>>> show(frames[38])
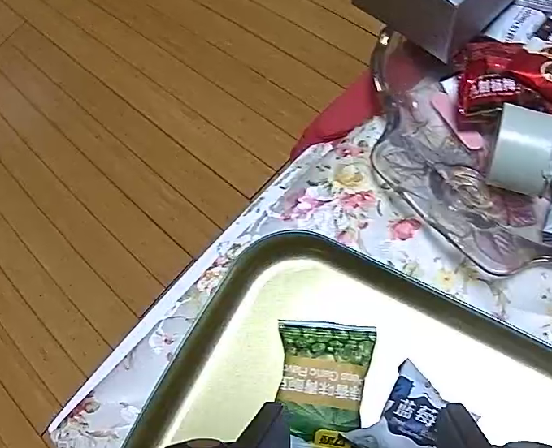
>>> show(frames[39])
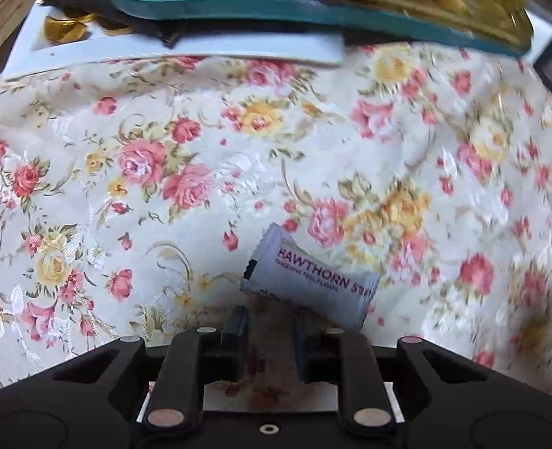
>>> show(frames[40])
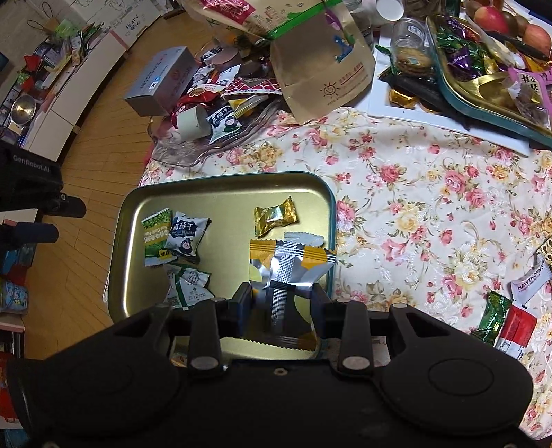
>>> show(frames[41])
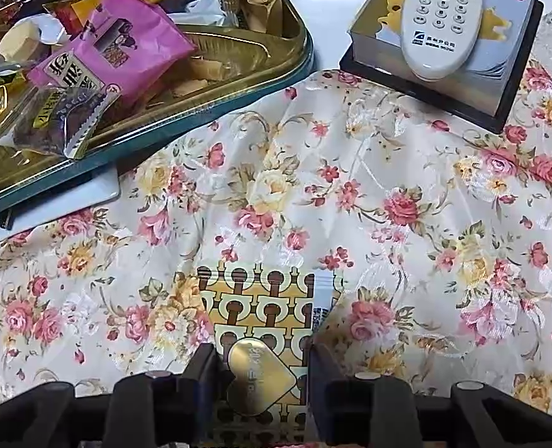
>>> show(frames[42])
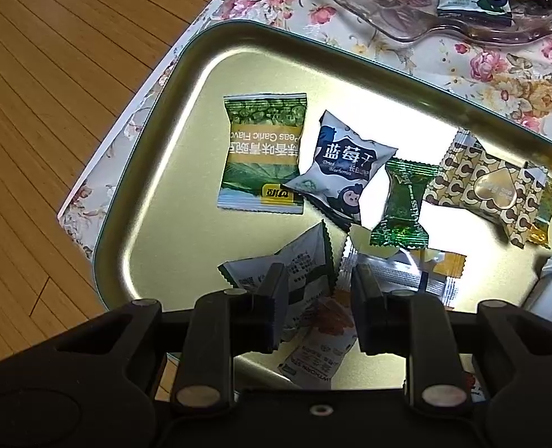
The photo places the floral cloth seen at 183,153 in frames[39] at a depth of 0.177 m.
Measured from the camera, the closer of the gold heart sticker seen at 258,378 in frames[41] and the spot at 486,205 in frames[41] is the gold heart sticker seen at 258,378 in frames[41].
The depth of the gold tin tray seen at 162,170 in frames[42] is 0.263 m.
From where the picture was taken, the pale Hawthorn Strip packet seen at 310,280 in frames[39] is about 0.168 m away.
